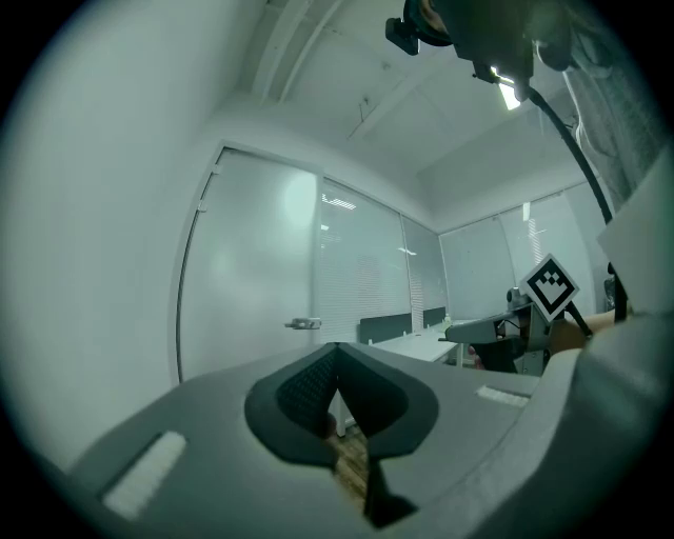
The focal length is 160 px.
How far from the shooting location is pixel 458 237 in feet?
7.501

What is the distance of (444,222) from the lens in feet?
8.027

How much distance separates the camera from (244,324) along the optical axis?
872mm

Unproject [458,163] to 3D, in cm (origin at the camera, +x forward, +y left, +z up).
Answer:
(212.2, -221.0, 185.3)

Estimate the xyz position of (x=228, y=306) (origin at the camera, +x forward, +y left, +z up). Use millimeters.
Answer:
(841, 656, -247)

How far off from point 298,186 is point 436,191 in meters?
2.694

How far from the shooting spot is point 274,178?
1156 millimetres

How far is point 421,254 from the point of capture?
211.6 centimetres

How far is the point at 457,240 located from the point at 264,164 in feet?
9.685

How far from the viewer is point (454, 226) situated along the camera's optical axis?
2.303m

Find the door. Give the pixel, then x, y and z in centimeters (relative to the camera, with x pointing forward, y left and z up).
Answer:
[252, 263], at (97.0, 54.9, 1.8)

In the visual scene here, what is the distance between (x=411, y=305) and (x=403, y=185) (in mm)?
1888

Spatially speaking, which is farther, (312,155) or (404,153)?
(404,153)

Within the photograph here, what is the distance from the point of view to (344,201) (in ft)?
5.025

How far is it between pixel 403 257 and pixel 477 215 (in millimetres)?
1597

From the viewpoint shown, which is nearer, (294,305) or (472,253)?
(294,305)

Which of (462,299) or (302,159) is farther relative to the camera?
(462,299)

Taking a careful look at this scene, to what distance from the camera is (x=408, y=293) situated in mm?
1773
